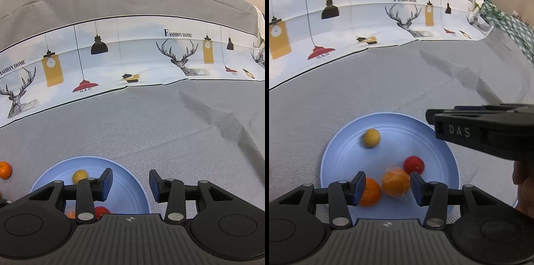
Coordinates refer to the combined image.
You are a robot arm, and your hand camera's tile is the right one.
Query: Depth of the bare orange at (371, 193) from the viewer, in cm? A rough figure will do. Tell me briefly.
Result: About 18 cm.
Query: In the actual world, the bare orange at (371, 193) is how far from the plastic-wrapped orange at (396, 184), in cm? A rough figure will do. Tell me briefly.
Result: Roughly 3 cm.
Query: I'd like the distance from the camera to the plastic-wrapped orange at (396, 184). In cm, please. A rough figure will do. Answer in a sentence.
Result: The depth is 19 cm.
Query: What's the camera depth reading for the small yellow fruit at (372, 138), in cm? A rough figure will do. Tell me briefly.
Result: About 24 cm.
Query: How far is it from the small yellow fruit at (372, 138) over to the surface at (310, 127), in cm? A rough figure will do. Tell me briefly.
Result: Around 11 cm, point to point.
Query: Is the surface at (439, 179) nearer to the camera than the surface at (444, 54), or the other way round? Answer in a sentence.
Result: Pretty sure it's the surface at (439, 179).
Query: Any idea how far the surface at (387, 32) is from the surface at (278, 146), in cm? A rough figure will do. Answer in a sentence.
Result: I get 50 cm.
